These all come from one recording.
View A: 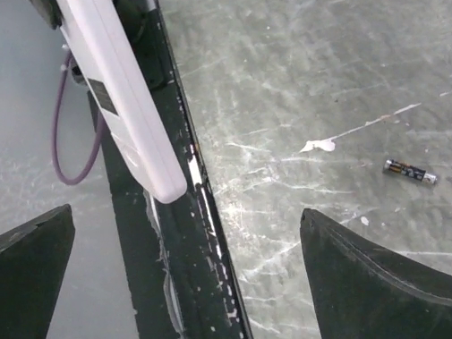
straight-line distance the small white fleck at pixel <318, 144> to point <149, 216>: 0.200 m
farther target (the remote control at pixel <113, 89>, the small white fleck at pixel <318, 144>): the small white fleck
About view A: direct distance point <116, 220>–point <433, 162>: 0.335 m
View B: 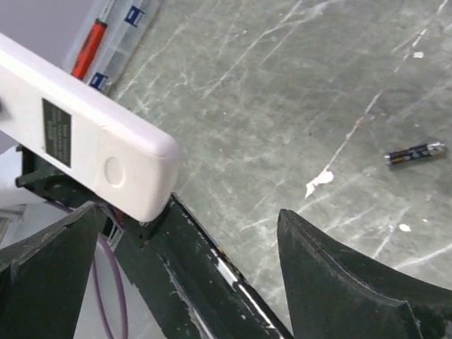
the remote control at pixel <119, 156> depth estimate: 0.170 m
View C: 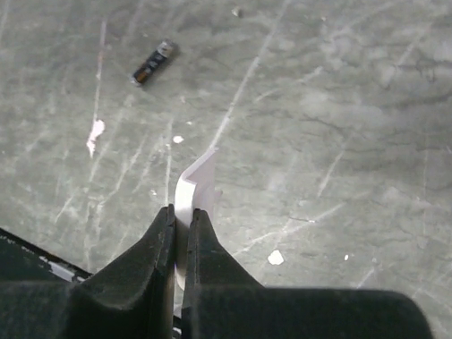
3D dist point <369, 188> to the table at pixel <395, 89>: 0.056 m
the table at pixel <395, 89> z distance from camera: 0.213 m
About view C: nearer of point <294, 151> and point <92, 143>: point <294, 151>
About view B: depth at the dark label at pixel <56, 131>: 0.180 m
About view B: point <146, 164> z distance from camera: 0.165 m
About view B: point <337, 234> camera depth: 0.341 m
